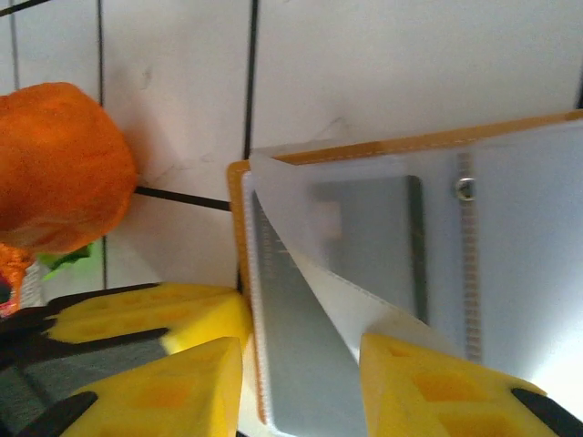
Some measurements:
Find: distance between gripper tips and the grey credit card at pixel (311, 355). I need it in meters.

0.025 meters

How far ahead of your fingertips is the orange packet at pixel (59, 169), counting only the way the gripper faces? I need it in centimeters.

5.6 centimeters

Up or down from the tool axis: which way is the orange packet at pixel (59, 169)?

up

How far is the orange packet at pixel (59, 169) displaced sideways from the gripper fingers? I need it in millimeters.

86 millimeters to the left

